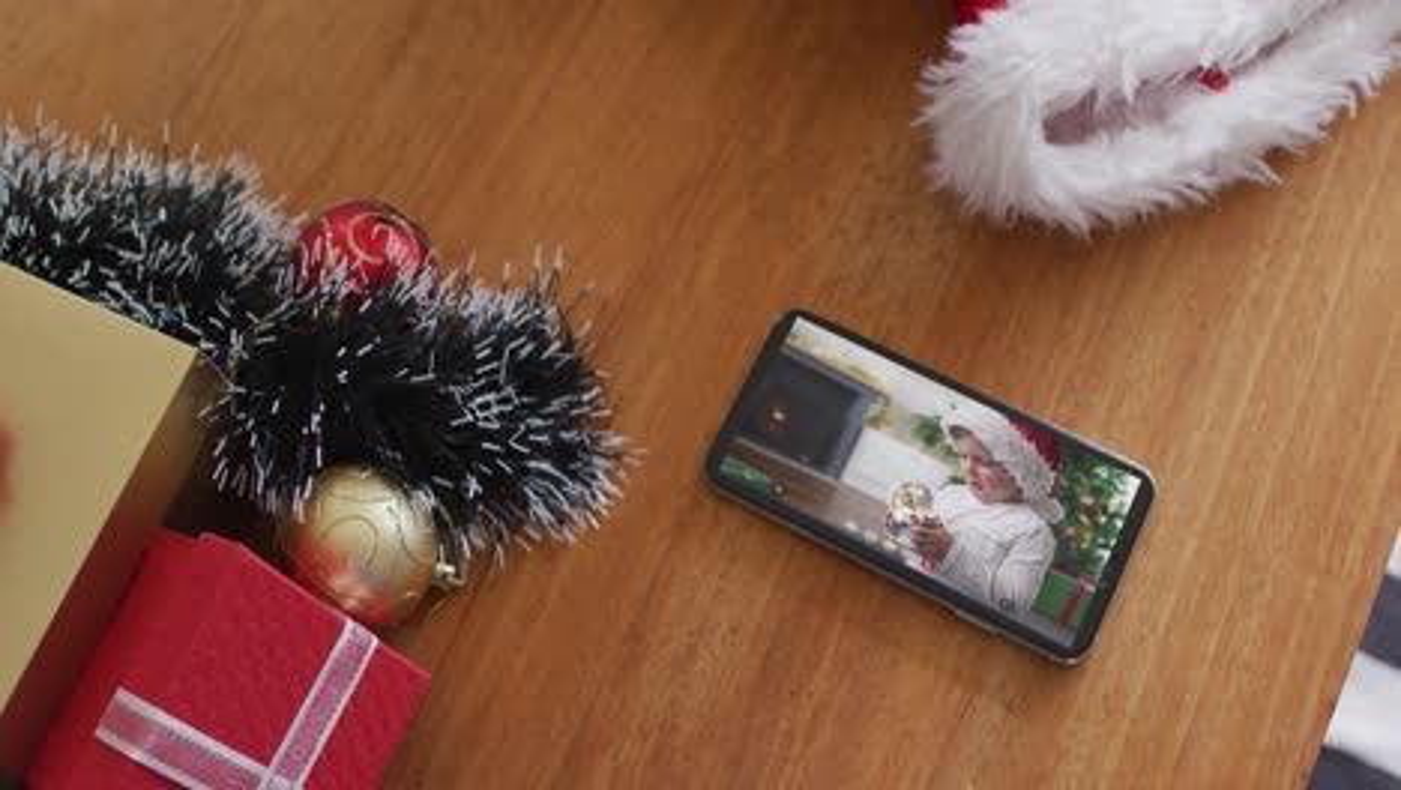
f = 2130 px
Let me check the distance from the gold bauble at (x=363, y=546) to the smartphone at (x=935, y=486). 21.1 centimeters
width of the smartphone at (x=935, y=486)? 7.4 centimeters
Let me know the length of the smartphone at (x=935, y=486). 15.5 centimeters
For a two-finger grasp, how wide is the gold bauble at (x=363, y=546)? 5.4 centimeters
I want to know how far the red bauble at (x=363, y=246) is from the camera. 74.9 centimeters
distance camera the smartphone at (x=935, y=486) 78.4 centimeters
